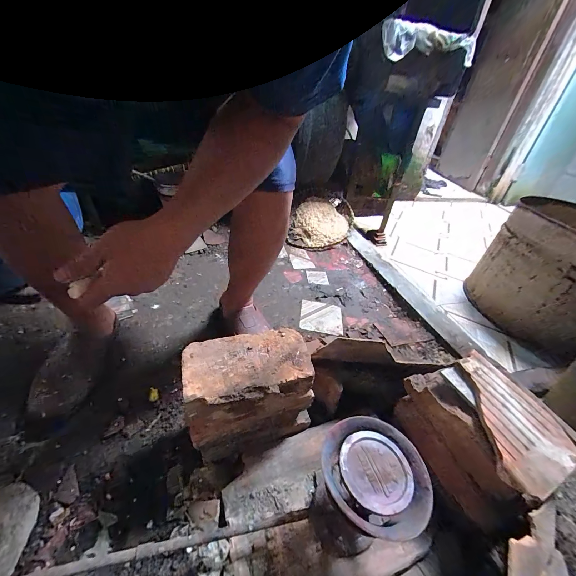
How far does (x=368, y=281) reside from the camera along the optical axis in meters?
1.026

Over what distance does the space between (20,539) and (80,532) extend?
2.65 inches

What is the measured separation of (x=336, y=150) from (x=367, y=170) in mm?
216

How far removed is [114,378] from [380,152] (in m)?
1.405

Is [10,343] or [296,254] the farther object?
[296,254]

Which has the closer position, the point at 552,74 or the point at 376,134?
the point at 376,134

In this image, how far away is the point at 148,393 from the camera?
0.575 meters

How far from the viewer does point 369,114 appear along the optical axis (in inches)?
48.52

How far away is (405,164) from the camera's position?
135.3 cm

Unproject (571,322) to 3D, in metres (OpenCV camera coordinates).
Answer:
(0.914, 0.110, 0.888)

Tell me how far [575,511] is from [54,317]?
115.8 centimetres

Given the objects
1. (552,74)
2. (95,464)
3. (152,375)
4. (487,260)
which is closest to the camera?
(95,464)

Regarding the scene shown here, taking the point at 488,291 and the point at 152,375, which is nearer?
the point at 152,375

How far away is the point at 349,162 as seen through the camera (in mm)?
1319

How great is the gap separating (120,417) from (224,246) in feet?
2.275

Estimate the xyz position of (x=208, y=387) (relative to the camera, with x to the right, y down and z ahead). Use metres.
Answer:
(-0.107, 0.133, 0.370)

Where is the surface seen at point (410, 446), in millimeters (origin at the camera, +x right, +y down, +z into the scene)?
(164, 212, 370)

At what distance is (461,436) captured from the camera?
0.398m

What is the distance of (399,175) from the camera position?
1.352 metres

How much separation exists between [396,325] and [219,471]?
61.8 cm

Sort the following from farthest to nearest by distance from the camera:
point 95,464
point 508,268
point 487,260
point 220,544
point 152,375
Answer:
point 487,260
point 508,268
point 152,375
point 95,464
point 220,544

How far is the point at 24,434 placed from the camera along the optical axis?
47.1 centimetres

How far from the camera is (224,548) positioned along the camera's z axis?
380 mm
